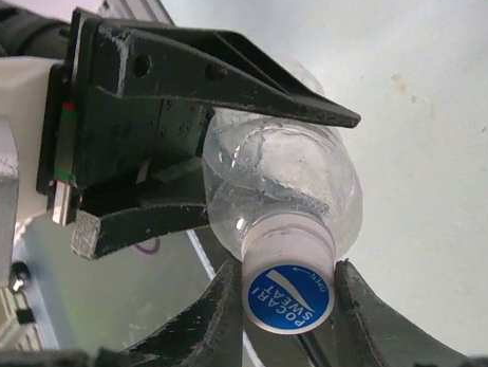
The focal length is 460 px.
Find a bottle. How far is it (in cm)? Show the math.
Location: (278, 168)
Edge pixels: (210, 223), (360, 223)
Apparent span = 360 - 210 = 150 px
Physical span ~ 6.1 cm
Distance = focal length * physical span / apparent span = 460 * 6.1 / 150 = 18.7 cm
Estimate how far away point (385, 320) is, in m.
0.092
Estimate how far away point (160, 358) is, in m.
0.073
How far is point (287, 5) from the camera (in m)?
0.493
